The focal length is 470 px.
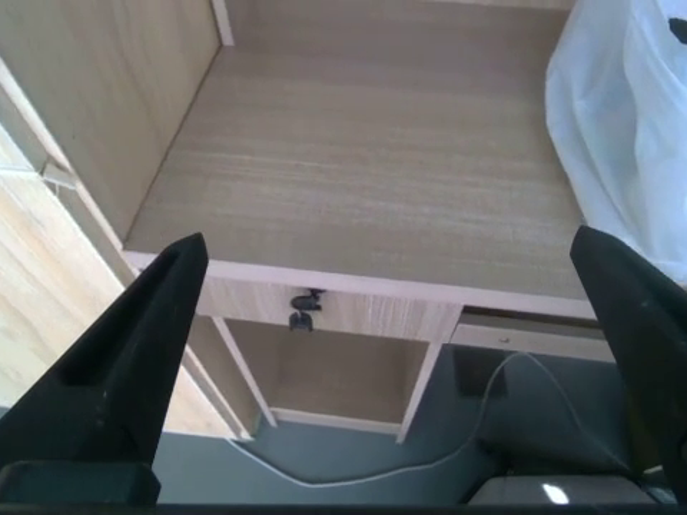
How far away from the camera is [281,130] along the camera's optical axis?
0.509 metres

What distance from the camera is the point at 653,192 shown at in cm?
36.0

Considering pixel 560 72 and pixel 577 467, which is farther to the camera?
pixel 577 467

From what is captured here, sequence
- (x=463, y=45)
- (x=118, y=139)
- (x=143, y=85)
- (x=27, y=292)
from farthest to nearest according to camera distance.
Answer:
(x=463, y=45) → (x=27, y=292) → (x=143, y=85) → (x=118, y=139)

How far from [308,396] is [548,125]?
0.669m

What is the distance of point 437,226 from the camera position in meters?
0.438

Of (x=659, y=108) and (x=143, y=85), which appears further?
(x=143, y=85)

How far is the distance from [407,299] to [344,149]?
0.551 ft

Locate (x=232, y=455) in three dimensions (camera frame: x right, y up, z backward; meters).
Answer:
(-0.232, -0.412, -0.976)

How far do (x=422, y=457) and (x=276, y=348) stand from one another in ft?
1.252

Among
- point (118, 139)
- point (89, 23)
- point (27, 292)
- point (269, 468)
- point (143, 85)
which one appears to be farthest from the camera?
point (269, 468)

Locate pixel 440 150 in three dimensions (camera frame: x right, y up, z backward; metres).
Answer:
(0.099, 0.109, -0.496)

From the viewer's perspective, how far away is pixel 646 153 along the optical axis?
364mm

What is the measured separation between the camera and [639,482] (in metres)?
0.954

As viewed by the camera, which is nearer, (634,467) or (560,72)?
(560,72)

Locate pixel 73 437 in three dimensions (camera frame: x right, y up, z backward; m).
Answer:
(-0.042, -0.028, -0.073)

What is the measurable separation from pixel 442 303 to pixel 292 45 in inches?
14.95

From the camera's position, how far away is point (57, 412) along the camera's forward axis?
7.6 cm

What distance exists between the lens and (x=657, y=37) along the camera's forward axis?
0.354 meters

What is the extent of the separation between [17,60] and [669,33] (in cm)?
43.8

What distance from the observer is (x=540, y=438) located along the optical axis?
1001 millimetres

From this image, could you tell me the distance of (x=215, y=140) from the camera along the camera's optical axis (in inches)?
19.61

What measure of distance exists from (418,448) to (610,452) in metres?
0.400
